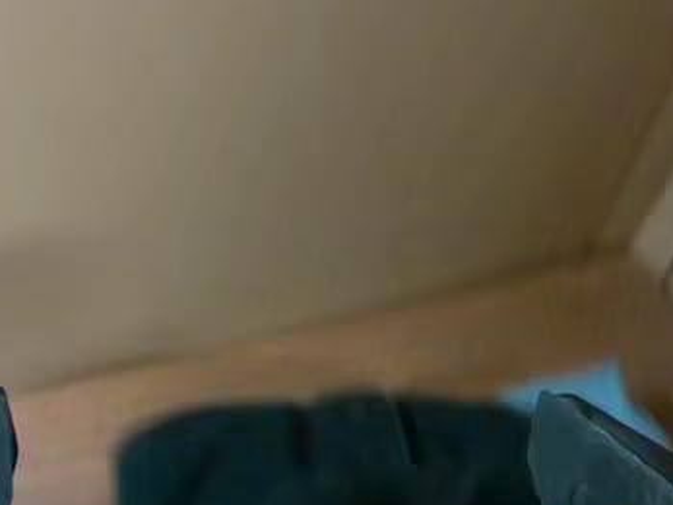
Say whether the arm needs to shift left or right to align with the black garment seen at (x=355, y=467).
right
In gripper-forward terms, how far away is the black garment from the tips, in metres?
0.159 metres
